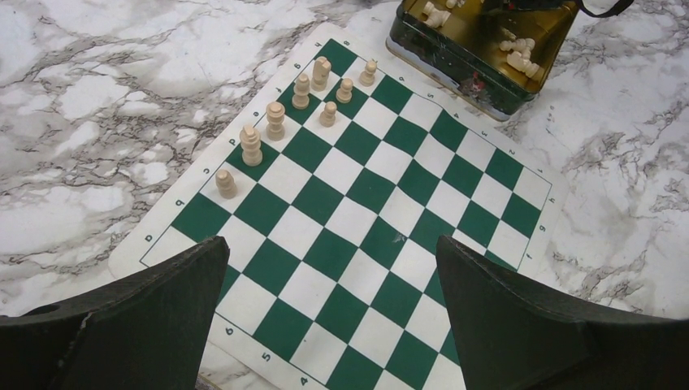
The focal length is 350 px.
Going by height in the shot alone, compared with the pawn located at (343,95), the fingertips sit lower.
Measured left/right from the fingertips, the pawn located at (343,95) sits 5 mm right.
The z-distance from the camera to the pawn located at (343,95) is 363 mm.
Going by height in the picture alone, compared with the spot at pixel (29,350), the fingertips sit higher.
